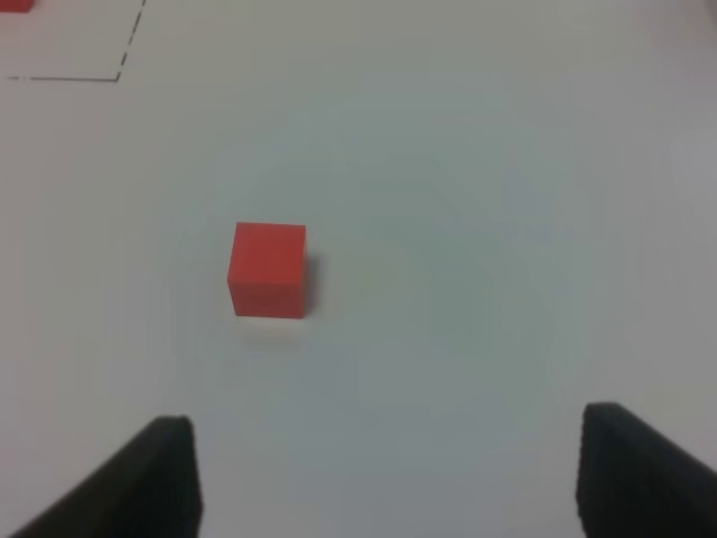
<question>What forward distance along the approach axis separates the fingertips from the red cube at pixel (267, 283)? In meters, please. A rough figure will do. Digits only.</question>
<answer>0.24</answer>
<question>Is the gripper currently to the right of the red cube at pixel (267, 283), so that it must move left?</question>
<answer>yes</answer>
